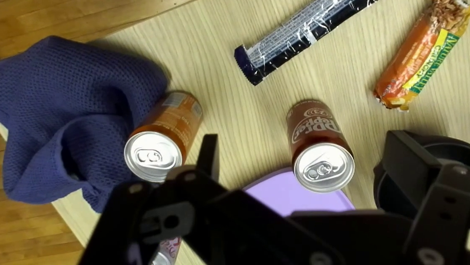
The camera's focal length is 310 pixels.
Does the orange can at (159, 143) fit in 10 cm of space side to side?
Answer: yep
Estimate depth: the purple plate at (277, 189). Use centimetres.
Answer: 40.4 cm
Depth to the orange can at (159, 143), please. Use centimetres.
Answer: 27.7 cm
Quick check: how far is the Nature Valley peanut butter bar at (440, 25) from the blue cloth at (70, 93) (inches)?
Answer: 14.9 in
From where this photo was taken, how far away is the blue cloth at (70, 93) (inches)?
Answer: 12.8 in
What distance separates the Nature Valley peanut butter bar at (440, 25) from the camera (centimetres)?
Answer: 29.6 cm
